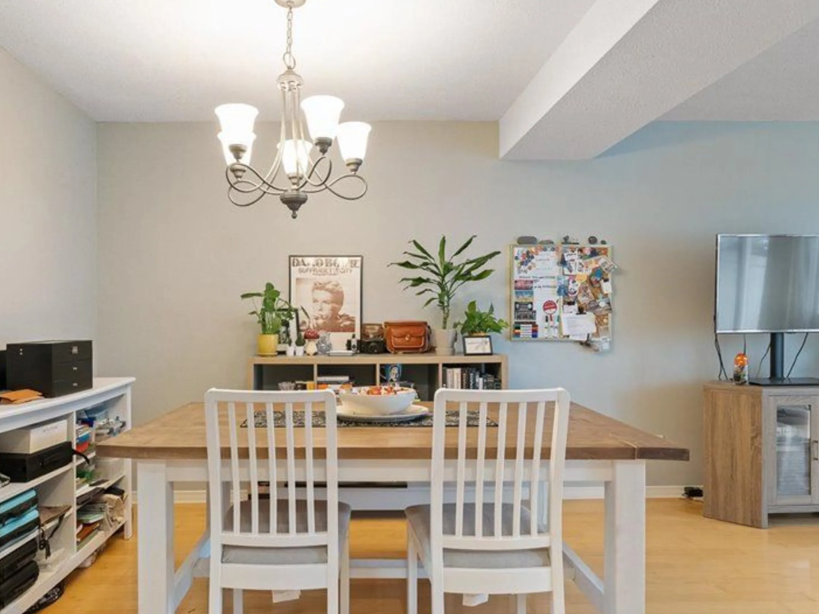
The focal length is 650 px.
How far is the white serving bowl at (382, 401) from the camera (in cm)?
239.1
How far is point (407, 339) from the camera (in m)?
4.012
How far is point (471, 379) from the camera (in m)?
3.934
